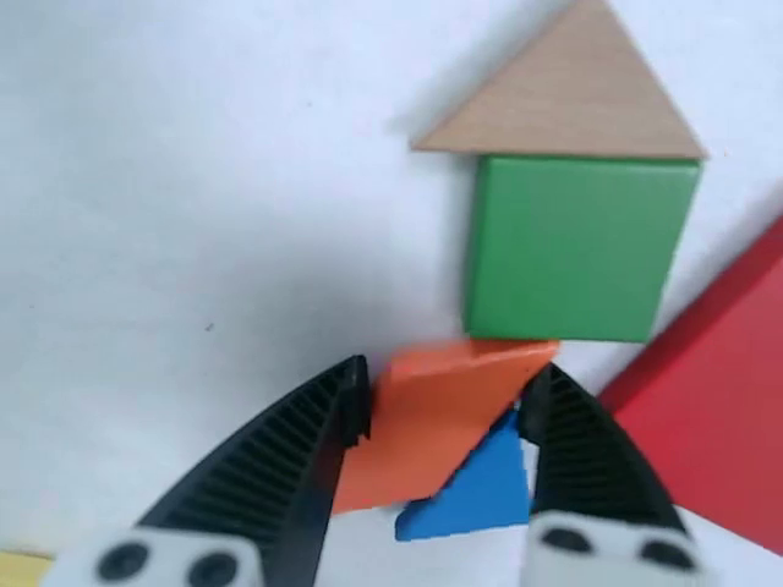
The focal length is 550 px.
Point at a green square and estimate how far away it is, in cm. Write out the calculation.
Position in the image: (575, 239)
Opposite edges: (472, 246), (674, 251)
Size in the image = √((674 - 472)² + (251 - 246)²) = 202 px
Physical size ≈ 3.3 cm
Distance from the camera = focal length × physical size / size in the image = 550 × 3.3 / 202 = 9.0 cm
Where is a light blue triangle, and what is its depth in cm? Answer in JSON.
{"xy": [485, 495], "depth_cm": 12.5}
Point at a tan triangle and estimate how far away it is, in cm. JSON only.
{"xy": [580, 92], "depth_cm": 8.1}
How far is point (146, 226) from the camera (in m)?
0.10
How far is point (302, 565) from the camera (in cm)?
8.9
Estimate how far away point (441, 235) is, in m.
0.10
